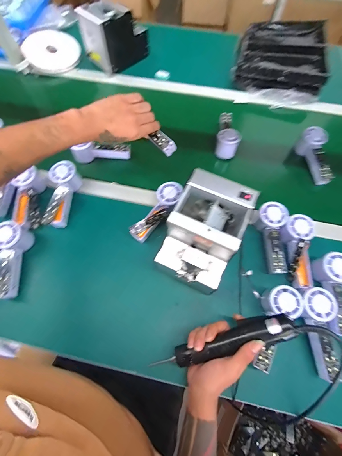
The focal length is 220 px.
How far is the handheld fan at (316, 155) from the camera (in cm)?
57.8
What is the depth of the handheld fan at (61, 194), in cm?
51.0
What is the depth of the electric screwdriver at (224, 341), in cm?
35.4
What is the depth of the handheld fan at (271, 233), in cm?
46.7
